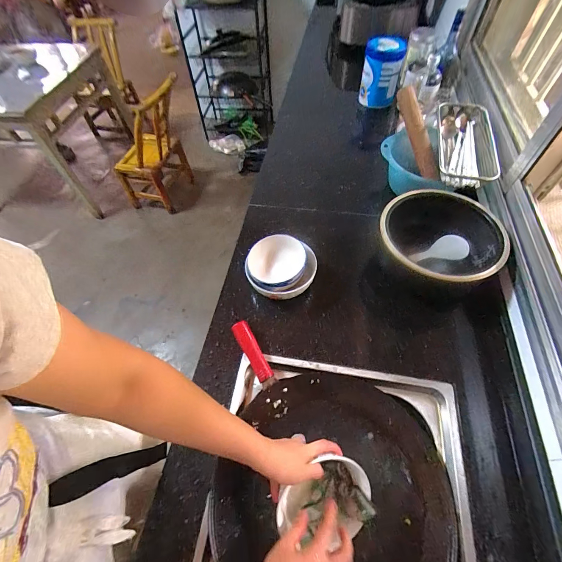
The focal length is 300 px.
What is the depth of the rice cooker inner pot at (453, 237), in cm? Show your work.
Endpoints: (380, 237), (509, 238)
Real size ≈ 27.4 cm
Size in the image = √((509 - 380)² + (238 - 237)²) = 129 px
Depth = focal length · real size / size in the image = 300 · 27.4 / 129 = 63.7 cm
